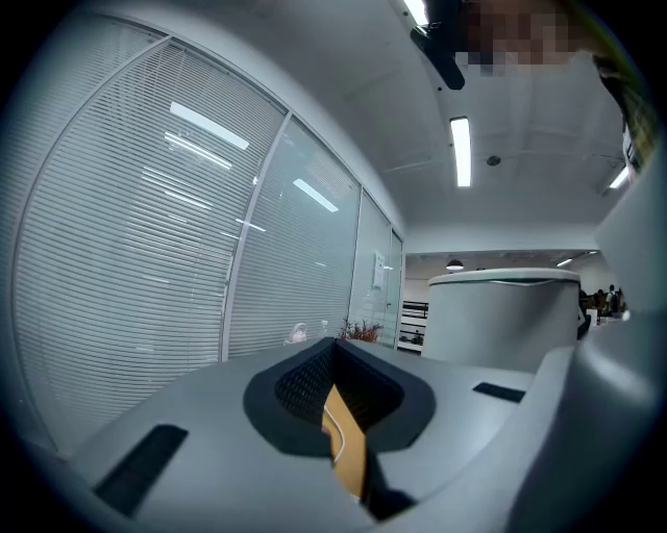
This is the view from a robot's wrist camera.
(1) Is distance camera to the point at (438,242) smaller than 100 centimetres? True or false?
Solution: false
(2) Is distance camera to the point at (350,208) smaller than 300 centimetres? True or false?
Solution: true
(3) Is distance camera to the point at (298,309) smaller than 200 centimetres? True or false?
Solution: true
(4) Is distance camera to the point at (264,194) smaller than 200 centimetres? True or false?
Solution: true
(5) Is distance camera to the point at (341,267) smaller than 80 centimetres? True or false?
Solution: false
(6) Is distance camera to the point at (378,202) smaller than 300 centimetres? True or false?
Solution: true
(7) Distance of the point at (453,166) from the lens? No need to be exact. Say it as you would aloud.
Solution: two hundred six centimetres
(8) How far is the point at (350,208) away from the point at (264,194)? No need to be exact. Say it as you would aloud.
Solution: eighty-nine centimetres
